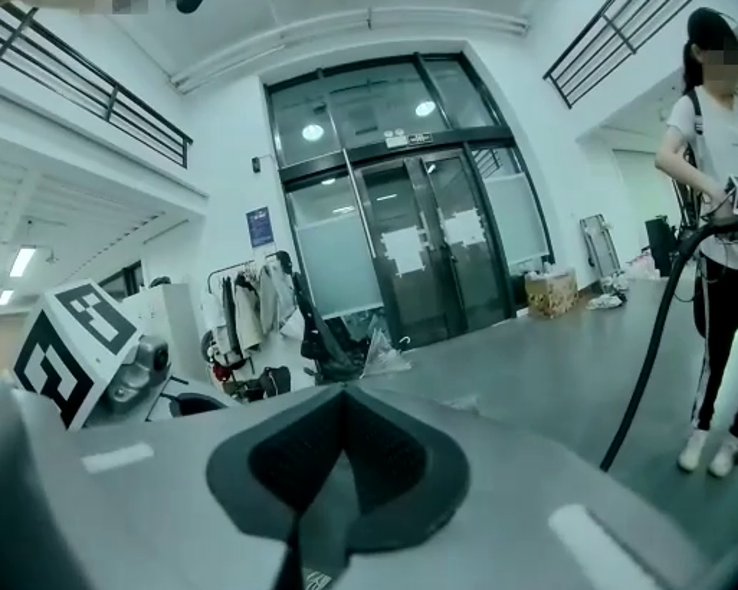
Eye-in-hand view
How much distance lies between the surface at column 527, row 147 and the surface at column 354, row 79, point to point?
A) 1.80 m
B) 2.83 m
B
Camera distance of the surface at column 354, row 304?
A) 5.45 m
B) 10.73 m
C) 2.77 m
C
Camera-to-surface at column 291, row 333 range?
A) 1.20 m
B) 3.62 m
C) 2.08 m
C
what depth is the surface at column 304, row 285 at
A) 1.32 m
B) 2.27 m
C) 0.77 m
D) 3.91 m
B
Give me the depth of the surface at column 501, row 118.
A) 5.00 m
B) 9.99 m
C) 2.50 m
C
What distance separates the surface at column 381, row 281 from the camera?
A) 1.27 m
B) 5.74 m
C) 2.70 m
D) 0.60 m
C
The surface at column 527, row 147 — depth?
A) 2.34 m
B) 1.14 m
A
